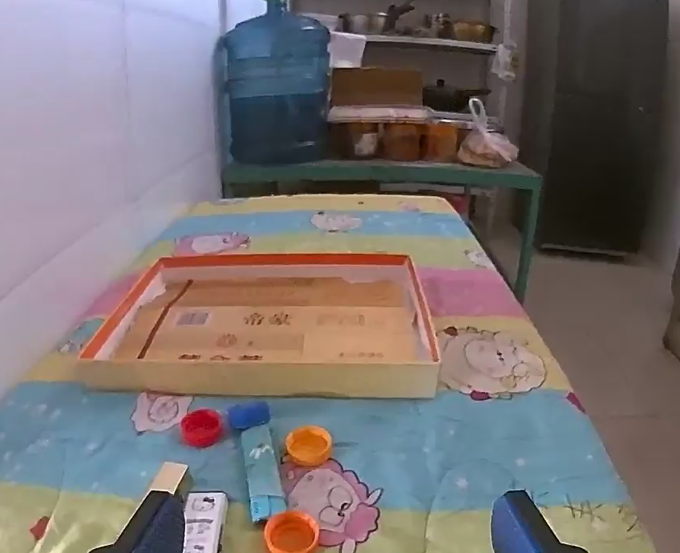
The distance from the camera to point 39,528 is 25 cm.
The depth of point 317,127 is 125 cm.
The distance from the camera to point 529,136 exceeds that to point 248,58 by 103 cm.
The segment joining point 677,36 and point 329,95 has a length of 187 cm.
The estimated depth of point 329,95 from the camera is 128 cm.
